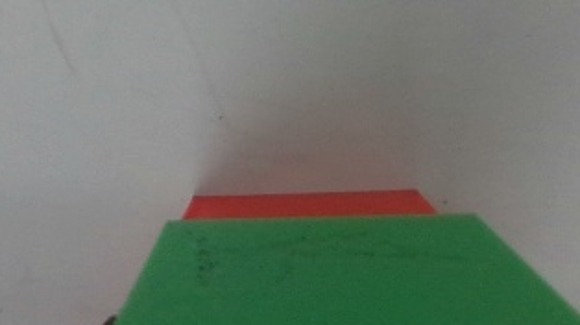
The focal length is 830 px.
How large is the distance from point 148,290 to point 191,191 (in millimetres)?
65

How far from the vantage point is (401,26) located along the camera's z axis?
17.3cm

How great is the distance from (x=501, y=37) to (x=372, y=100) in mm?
30

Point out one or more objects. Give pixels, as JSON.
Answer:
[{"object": "red cube", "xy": [309, 205]}]

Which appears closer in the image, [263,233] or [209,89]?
[263,233]

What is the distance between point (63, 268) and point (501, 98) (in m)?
0.100

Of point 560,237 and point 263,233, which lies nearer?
point 263,233

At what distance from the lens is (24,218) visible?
6.94 inches

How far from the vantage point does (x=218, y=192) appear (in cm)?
17.8

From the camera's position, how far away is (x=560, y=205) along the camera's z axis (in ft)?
0.593

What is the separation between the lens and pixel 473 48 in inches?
6.86

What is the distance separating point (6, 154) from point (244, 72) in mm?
52

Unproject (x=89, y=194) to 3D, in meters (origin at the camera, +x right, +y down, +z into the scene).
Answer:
(-0.042, 0.007, 0.176)

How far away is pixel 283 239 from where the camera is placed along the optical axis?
14.2cm

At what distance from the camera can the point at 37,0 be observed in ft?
0.547

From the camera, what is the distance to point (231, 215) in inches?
6.77

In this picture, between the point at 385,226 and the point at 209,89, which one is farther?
the point at 209,89

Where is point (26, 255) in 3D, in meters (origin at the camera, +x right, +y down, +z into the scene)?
(-0.056, 0.020, 0.178)
